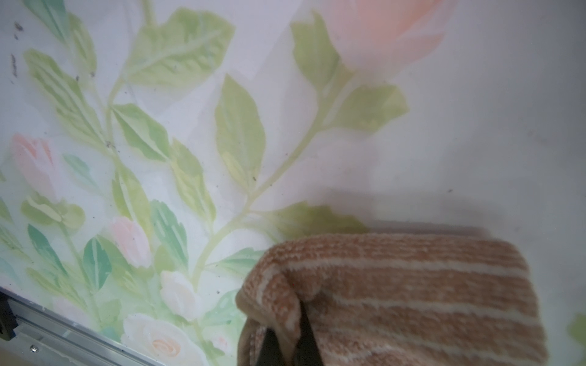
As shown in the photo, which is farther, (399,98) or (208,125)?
(208,125)

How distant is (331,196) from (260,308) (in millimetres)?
55

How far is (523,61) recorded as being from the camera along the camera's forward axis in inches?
2.68

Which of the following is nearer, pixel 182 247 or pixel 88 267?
pixel 182 247

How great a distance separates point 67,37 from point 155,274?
0.139 metres

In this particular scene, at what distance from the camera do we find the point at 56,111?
121 millimetres

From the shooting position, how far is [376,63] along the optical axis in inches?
3.04

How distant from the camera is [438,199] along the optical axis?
0.292 ft

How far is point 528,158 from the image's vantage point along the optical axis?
0.077 metres

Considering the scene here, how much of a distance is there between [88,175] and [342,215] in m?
0.162

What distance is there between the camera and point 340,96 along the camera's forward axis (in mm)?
84

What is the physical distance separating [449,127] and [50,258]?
29.8cm

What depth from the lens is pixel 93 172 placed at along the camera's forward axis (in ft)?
0.434

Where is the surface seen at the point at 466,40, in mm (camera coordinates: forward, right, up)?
(69, 60, 47)

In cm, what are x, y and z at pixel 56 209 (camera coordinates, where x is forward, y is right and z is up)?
(15.4, -17.4, -1.5)

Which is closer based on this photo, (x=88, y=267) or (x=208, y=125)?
(x=208, y=125)

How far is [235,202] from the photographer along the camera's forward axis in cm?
11.4

